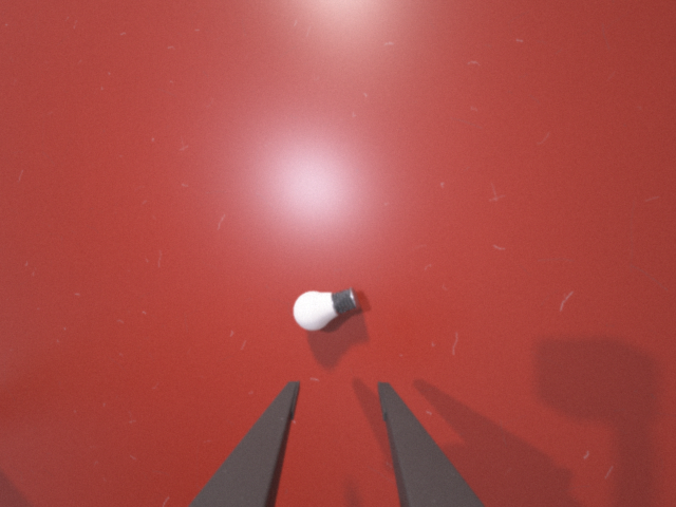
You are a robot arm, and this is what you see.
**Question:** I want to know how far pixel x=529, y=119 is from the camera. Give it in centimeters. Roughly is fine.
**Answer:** Roughly 16 centimeters.

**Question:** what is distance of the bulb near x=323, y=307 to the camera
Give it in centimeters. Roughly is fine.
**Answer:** 17 centimeters from the camera.

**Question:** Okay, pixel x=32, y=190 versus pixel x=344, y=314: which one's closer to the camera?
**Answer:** Going with pixel x=344, y=314.

